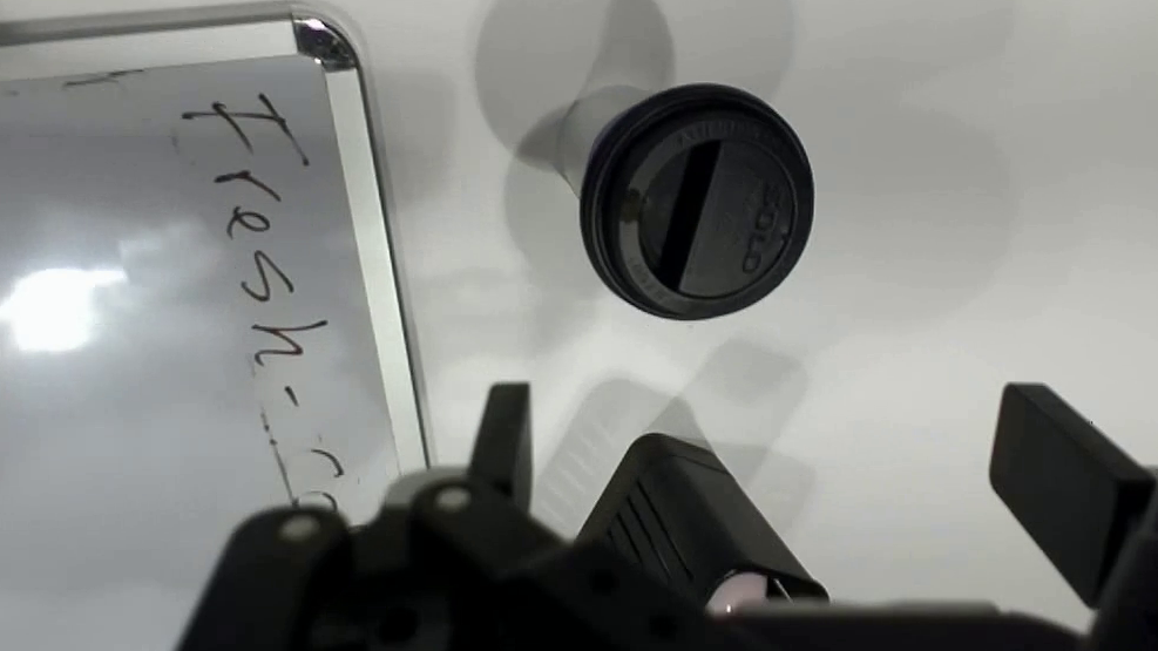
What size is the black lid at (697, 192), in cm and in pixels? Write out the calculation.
Physical span ≈ 7.5 cm
Edge pixels: (697, 85), (697, 318)
Apparent span = 318 − 85 = 233 px
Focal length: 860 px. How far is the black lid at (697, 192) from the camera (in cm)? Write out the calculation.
Depth = focal length × physical span ÷ apparent span = 860 × 7.5 ÷ 233 = 27.7 cm
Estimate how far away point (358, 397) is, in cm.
37.0
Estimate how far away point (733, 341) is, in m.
0.42
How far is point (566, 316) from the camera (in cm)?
38.7
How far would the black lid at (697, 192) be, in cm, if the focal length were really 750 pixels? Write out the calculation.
Depth = focal length × physical span ÷ apparent span = 750 × 7.5 ÷ 233 = 24.1 cm
